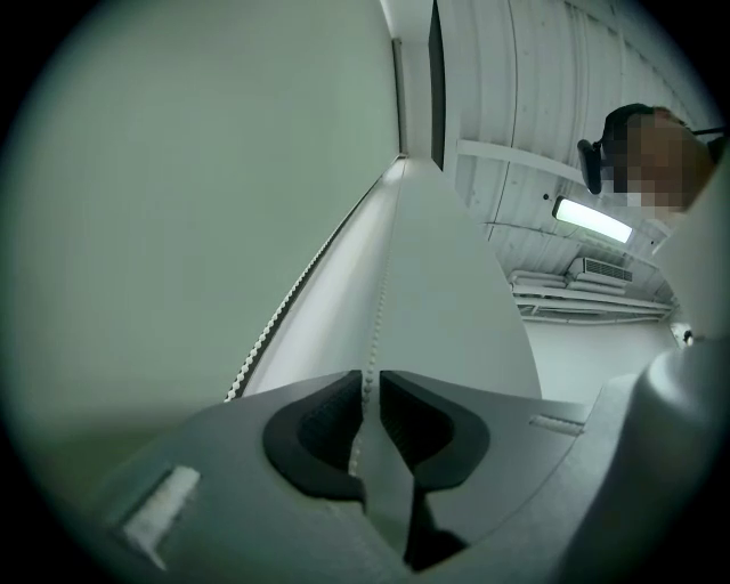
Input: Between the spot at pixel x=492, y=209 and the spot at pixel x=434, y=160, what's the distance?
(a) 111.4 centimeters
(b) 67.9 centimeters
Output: b
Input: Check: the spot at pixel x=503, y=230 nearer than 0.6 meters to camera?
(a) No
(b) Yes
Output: a
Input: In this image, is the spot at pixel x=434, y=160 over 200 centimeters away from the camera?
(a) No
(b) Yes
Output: a
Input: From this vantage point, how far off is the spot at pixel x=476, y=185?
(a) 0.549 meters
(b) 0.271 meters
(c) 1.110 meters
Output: c
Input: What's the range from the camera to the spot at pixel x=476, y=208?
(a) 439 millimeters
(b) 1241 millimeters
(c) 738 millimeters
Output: b
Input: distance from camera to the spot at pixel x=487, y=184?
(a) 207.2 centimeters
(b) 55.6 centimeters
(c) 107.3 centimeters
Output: c
